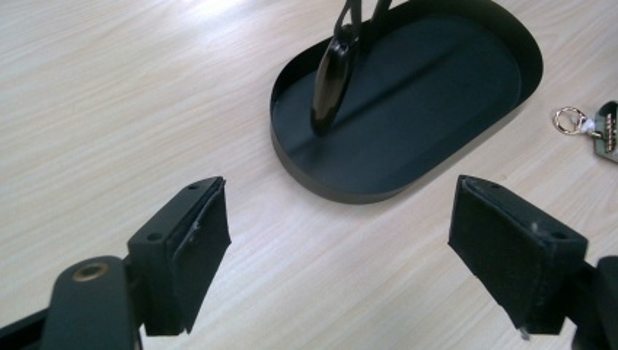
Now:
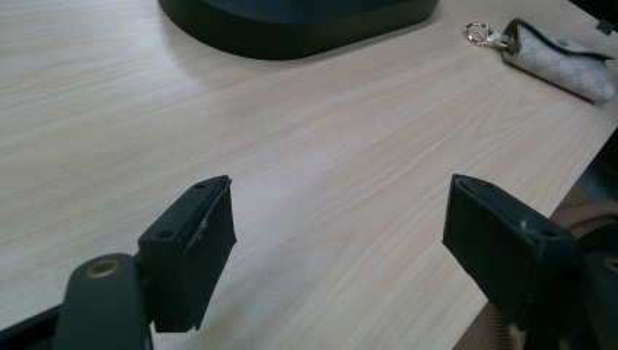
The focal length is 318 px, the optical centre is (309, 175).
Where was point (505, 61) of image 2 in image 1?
[596, 154]
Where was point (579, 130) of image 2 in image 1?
out of view
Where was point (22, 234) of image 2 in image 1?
out of view
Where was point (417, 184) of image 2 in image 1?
[496, 325]
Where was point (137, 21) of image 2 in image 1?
[263, 179]
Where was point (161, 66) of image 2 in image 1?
[288, 228]
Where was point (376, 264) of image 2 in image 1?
out of view
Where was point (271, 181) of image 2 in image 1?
[380, 334]
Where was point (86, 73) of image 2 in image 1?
[240, 246]
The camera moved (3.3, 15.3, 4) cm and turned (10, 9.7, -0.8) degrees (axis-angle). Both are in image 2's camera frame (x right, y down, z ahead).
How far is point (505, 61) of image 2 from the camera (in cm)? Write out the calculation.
Match in image 1: (596, 154)
Lens distortion: small
Without the rotation = (596, 154) rotated by (-10, -9.7, 0.8) degrees = (511, 212)
Shift in y = 212 − 61 = 151 px
Pixels from centre = 212 − 175 = 37 px
Depth = (focal length × move down − pixels from centre × move ahead) / shift = (318 × 15.3 − 37 × 4) / 151 = (4865.4 − 148) / 151 = 4717.4 / 151 = 31.2 cm
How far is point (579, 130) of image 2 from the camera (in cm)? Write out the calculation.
Match in image 1: out of view, so can't triangulate
Depth by eye ≈ 28.2 cm
